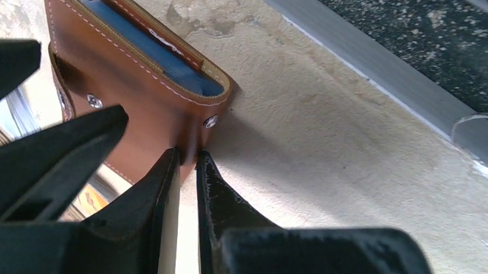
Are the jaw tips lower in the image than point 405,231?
no

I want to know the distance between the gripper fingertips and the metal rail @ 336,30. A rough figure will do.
3 inches

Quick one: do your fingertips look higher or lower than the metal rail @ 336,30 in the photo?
lower

